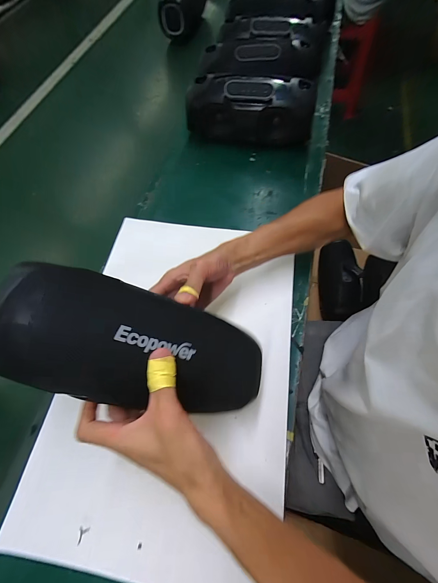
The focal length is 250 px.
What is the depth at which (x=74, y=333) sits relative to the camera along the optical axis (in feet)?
0.851

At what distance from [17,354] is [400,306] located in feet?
1.220

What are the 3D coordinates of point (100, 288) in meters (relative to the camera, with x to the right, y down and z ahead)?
(-0.128, -0.003, 0.272)

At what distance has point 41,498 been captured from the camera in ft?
1.151

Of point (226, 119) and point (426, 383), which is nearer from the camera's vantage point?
point (426, 383)

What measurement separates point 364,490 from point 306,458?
0.626 ft

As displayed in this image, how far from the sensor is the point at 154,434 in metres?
0.226

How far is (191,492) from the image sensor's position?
218 millimetres

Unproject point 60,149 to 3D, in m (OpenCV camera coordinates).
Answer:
(-0.551, -0.493, 0.871)

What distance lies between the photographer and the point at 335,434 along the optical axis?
15.67 inches

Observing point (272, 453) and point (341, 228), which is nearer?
point (272, 453)

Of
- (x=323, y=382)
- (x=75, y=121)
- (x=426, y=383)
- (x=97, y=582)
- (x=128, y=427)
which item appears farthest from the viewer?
(x=75, y=121)

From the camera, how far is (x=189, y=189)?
598 millimetres

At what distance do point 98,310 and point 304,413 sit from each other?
456mm

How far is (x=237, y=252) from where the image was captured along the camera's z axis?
0.388 m

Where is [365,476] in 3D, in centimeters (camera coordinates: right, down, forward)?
(18.2, 23.0, 31.1)

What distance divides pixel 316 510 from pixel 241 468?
0.279 meters

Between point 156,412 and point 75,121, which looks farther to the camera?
point 75,121

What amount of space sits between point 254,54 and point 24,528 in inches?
38.56

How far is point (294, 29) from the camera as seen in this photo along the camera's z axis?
0.646m

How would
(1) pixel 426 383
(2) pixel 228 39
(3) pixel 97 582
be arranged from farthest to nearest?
(2) pixel 228 39 > (3) pixel 97 582 > (1) pixel 426 383

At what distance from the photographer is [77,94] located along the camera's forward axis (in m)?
0.827

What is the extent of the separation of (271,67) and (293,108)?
0.169 meters
